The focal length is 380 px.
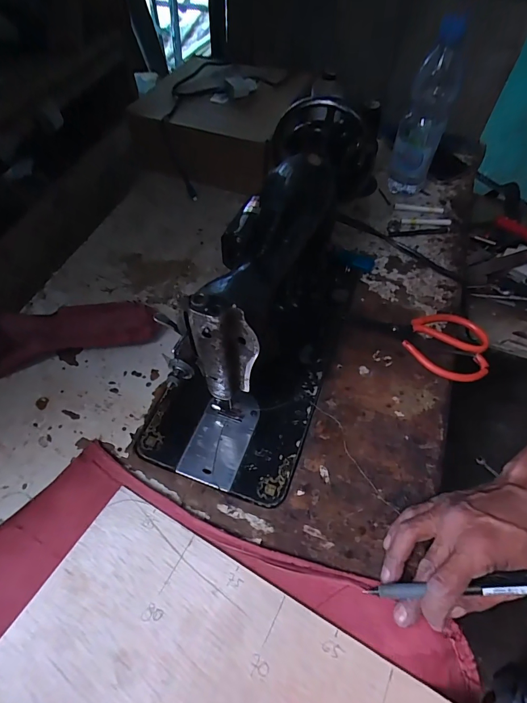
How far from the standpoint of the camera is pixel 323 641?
0.323 meters

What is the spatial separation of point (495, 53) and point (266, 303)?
72.1 cm

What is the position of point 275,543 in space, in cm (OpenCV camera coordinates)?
(1.1, 18.8, 37.0)

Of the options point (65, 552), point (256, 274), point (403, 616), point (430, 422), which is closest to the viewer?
point (403, 616)

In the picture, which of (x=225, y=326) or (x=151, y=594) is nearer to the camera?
(x=225, y=326)

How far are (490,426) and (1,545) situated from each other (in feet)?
4.234

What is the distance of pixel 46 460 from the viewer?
414 millimetres

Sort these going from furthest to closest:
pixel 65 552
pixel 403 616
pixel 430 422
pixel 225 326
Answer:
1. pixel 430 422
2. pixel 65 552
3. pixel 403 616
4. pixel 225 326

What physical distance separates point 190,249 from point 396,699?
57.3cm

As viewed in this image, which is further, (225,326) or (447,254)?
(447,254)

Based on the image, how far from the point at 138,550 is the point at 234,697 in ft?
0.466

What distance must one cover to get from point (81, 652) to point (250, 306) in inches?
15.54

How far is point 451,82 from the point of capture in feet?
1.857

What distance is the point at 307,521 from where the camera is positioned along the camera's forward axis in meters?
0.382

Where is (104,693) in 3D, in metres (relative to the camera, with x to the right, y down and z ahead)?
(-0.126, 0.271, 0.298)

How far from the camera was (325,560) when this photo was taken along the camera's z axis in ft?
1.186

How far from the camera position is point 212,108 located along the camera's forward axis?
639 mm

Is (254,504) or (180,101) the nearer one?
(254,504)

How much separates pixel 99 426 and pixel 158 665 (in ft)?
0.778

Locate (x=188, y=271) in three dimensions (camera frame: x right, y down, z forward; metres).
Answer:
(-0.113, -0.122, 0.572)

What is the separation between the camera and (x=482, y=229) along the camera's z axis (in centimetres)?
78.7

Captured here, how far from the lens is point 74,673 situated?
1.000ft

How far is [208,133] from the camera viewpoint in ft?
1.995
